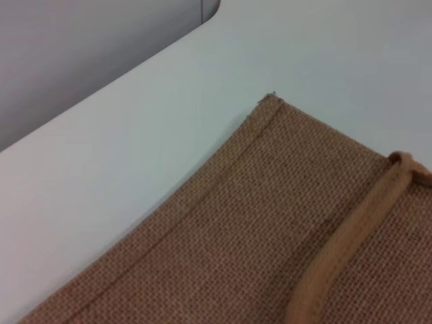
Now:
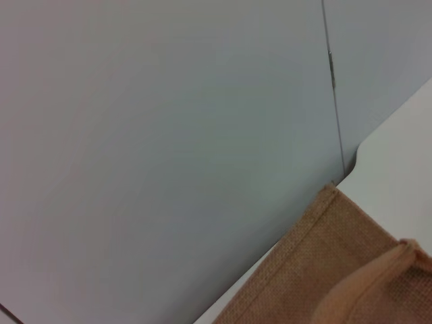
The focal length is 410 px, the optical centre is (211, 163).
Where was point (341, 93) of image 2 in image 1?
out of view
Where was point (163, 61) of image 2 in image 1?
out of view
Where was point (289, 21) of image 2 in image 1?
out of view
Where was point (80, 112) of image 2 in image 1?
out of view
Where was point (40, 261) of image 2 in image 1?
out of view
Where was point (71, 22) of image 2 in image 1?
out of view
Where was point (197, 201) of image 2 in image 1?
out of view
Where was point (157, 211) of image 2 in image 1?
out of view
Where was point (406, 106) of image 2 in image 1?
out of view
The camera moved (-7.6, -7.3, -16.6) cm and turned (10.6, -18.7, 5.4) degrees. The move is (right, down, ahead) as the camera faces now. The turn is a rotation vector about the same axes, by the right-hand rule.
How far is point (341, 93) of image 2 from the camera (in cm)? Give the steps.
In image 1: out of view, so can't triangulate
Depth ≈ 49.6 cm
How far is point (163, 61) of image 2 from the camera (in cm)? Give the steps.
In image 1: out of view, so can't triangulate
Depth ≈ 33.2 cm
